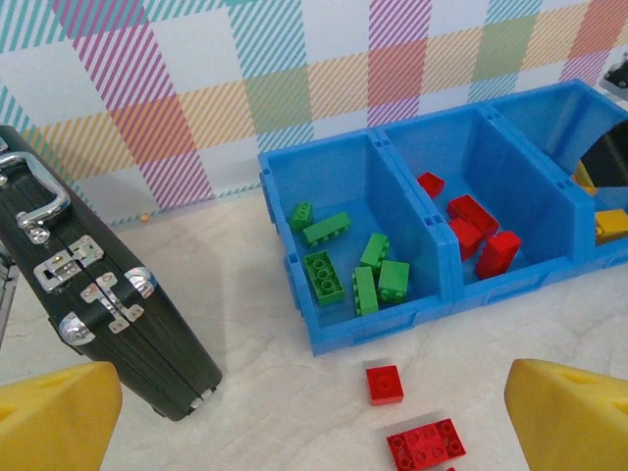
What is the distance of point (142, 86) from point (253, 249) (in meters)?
0.248

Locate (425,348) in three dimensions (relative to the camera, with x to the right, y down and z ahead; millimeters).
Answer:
(128, 123, 421)

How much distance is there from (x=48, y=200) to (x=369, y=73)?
17.01 inches

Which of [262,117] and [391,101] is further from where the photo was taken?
[391,101]

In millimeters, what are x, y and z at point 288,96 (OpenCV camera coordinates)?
(-27, -196, 538)

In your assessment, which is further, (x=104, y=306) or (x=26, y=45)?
(x=26, y=45)

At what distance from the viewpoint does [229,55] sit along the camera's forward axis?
47.5 cm

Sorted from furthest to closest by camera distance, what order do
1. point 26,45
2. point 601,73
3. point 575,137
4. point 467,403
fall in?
1. point 601,73
2. point 575,137
3. point 26,45
4. point 467,403

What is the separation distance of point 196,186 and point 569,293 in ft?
1.724

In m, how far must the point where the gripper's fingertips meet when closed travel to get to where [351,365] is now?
0.344

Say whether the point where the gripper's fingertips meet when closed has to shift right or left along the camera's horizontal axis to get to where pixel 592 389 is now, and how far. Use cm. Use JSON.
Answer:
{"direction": "right", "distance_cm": 5.4}

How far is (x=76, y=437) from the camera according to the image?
7.7 cm

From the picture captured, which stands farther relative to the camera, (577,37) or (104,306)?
(577,37)

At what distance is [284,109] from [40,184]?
330mm

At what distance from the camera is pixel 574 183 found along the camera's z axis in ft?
1.330

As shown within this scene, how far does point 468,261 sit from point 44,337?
21.14 inches

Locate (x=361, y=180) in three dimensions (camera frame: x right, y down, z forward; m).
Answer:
(0.074, -0.079, 0.539)

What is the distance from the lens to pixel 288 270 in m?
0.381

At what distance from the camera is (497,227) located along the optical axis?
0.487 metres

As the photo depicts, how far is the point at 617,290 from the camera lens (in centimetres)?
44.4

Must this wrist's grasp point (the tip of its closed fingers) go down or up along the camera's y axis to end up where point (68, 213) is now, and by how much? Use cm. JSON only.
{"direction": "up", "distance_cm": 5.3}

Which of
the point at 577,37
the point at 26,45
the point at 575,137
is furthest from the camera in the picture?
the point at 577,37

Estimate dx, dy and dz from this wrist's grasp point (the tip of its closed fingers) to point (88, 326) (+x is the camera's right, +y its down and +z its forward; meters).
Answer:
(-0.136, 0.020, 0.143)

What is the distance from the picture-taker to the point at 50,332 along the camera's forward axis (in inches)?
18.72

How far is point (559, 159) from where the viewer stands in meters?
0.580

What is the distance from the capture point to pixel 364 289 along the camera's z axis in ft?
1.423

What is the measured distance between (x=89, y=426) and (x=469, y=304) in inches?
15.68
